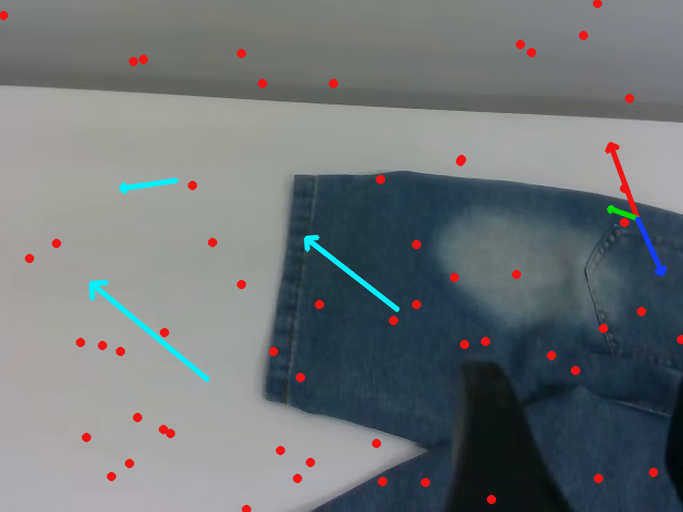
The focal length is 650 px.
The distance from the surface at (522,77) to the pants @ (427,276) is 26.8 cm.
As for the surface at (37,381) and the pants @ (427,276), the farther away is the pants @ (427,276).
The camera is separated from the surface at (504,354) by 47.6 cm.
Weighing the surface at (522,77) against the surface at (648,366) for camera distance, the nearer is the surface at (648,366).
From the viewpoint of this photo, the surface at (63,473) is 40.3 cm away.
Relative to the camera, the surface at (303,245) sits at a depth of 49.7 cm.
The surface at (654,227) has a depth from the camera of 55.8 cm.
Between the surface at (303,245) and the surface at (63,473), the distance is 22.0 cm.
